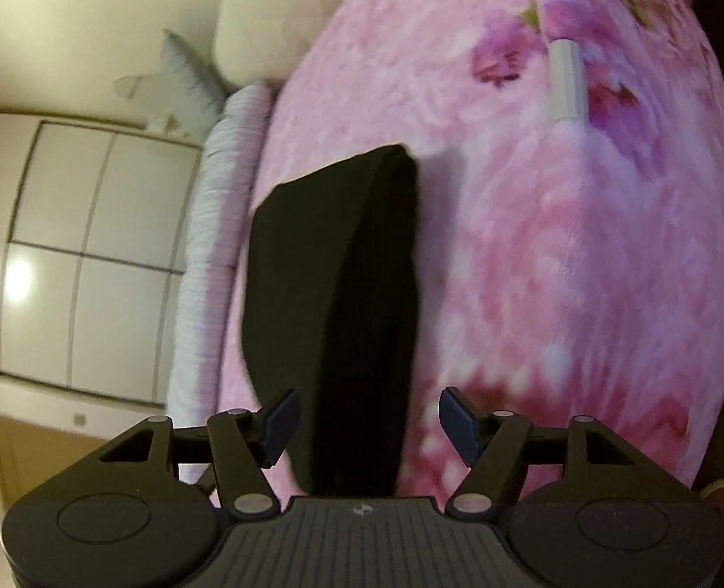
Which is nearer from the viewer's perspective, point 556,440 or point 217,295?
point 556,440

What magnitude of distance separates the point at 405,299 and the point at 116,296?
7.214 feet

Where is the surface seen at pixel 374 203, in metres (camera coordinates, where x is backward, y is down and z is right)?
(-0.190, -0.048, 0.007)

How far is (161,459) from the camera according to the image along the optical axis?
0.064m

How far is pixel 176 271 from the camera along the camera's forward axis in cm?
199.3

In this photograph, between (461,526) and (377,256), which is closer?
(461,526)

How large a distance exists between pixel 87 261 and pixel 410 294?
88.59 inches

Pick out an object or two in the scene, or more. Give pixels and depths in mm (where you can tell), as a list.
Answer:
- white wardrobe (86, 253): 1712 mm
- pink blanket (564, 273)

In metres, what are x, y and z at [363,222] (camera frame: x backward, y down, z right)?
(-0.192, -0.038, 0.001)

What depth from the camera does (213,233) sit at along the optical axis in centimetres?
87.1

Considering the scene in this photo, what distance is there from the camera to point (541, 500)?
2.01 inches

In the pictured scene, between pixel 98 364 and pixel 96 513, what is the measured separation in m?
2.385

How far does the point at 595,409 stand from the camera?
110 millimetres

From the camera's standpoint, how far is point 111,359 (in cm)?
183.9

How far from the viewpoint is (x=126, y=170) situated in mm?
1761

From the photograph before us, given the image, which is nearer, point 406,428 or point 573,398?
point 573,398

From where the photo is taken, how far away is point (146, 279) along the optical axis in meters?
1.912

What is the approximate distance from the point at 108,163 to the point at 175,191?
0.493m
